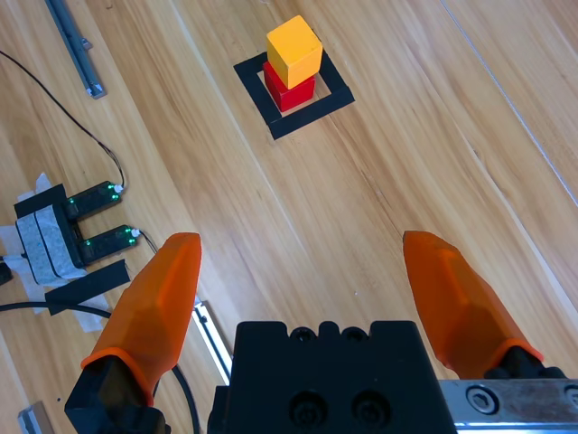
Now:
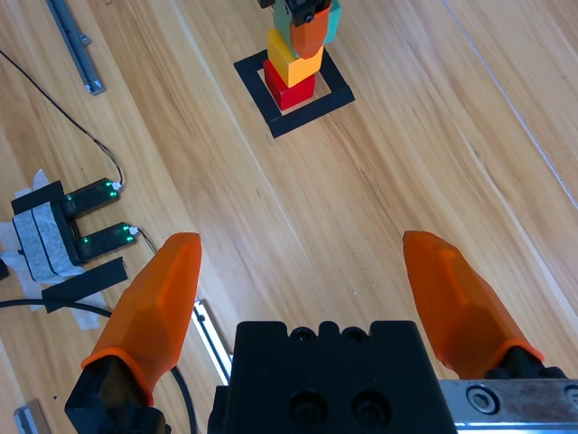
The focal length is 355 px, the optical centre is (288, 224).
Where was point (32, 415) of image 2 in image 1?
[36, 417]
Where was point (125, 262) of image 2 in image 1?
[127, 264]
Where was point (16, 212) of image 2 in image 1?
[19, 216]
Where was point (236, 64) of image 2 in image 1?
[236, 67]
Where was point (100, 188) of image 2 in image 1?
[102, 191]
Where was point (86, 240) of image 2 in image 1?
[88, 243]
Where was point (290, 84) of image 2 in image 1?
[290, 86]
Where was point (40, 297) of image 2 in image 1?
[43, 299]
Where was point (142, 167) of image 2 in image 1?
[143, 170]
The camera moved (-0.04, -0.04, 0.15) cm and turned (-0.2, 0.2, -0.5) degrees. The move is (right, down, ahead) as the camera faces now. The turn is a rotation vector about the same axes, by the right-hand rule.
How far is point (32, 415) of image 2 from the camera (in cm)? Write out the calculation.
Match in image 1: (36, 417)
Lens distortion: small
Without the rotation = (36, 417) rotated by (0.2, -0.2, 0.5) degrees = (33, 414)
Disparity in x = 33 - 32 = 1 px, too small to triangulate
Depth ≈ 33.8 cm
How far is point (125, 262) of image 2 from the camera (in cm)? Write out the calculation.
Match in image 1: (127, 264)
Lens distortion: small
Without the rotation = (127, 264) rotated by (0.2, -0.2, 0.5) degrees = (125, 261)
Disparity in y = 261 - 262 = -1 px, too small to triangulate
Depth ≈ 36.7 cm
